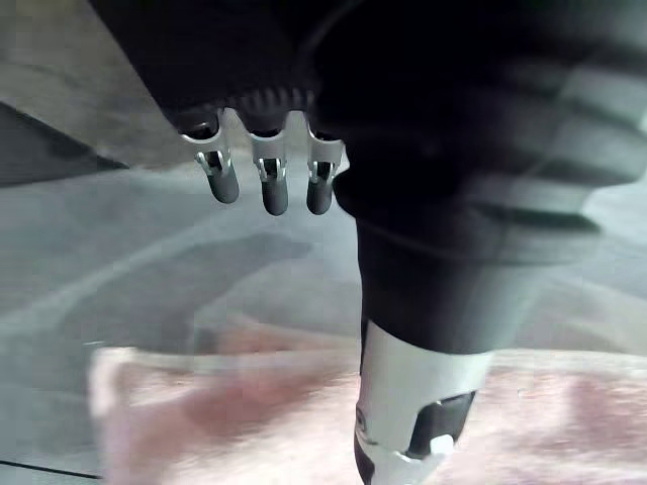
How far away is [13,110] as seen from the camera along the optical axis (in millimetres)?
153

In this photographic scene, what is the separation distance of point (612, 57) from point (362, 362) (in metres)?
0.073

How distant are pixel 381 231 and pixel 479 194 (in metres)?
0.018

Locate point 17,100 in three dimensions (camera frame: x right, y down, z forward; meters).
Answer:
(-0.153, -0.073, 0.144)

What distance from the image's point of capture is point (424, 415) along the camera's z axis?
69mm

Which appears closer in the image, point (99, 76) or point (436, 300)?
point (436, 300)

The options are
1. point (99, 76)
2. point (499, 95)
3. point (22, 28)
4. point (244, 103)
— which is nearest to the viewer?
point (499, 95)

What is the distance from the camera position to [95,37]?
0.107 metres

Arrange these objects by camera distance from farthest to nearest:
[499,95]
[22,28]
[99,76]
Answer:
[99,76] → [22,28] → [499,95]

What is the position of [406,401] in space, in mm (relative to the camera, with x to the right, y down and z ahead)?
(17, 34, 69)

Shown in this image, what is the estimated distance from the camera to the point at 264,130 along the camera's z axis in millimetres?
109

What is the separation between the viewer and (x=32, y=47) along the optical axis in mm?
110

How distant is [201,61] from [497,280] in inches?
2.86

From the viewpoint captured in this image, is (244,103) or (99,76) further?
(99,76)

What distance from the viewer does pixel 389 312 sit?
0.064 m

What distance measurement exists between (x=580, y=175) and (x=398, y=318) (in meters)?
0.040

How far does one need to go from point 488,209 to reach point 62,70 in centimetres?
17.0

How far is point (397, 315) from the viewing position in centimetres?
6.3

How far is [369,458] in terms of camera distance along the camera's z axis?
0.085 metres

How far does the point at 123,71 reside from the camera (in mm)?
126

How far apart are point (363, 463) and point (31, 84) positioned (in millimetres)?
203

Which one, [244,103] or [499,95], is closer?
[499,95]

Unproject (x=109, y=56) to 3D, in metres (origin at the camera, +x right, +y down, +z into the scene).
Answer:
(-0.086, -0.076, 0.117)
